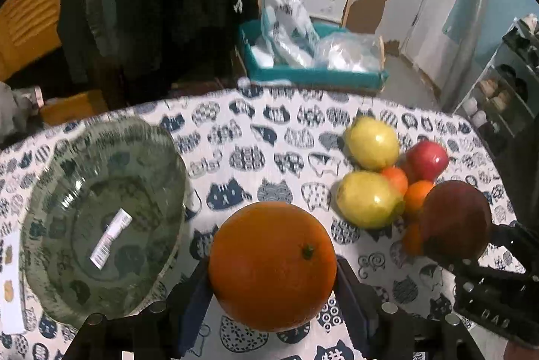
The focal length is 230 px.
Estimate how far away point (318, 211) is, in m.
0.26
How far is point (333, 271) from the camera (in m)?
0.10
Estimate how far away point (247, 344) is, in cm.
16.8
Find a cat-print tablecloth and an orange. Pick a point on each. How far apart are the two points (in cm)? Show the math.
Cat-print tablecloth: at (274, 136), depth: about 29.4 cm
Orange: at (272, 264), depth: about 8.8 cm
Gap across the image: about 11.0 cm
Depth gap = 29.4 - 8.8 = 20.6 cm
Distance = sqrt(gap across the image^2 + depth gap^2) = sqrt(11.0^2 + 20.6^2) = 23.4 cm
